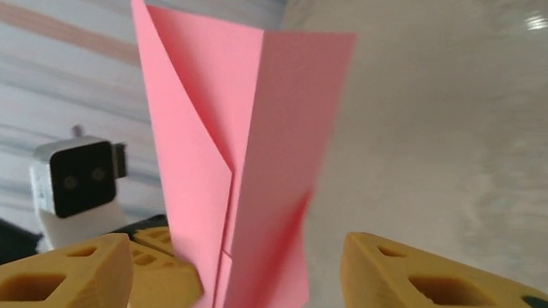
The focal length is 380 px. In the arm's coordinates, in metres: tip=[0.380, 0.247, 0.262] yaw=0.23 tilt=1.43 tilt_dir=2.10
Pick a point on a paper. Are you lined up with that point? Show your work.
Paper: pixel (244, 97)
Going straight down, the gripper lands: right of the image
Offset right in the image ≈ -0.013 m
Offset up in the image ≈ 0.071 m
Image right, in the arm's axes = (cos(yaw), sin(yaw)) = (cos(0.23), sin(0.23)) = (0.974, 0.228)
Image up, in the arm's axes = (-sin(yaw), cos(yaw)) = (-0.228, 0.974)
Move = offset right × image right + offset up × image up = -0.013 × (0.974, 0.228) + 0.071 × (-0.228, 0.974) = (-0.029, 0.066) m
Goal = tip + move = (0.380, 0.247) + (-0.029, 0.066) = (0.351, 0.313) m
Distance to move = √((-0.029)² + 0.066²) = 0.072 m
Lined up (within 0.02 m)? 0.072 ≥ 0.02, so no
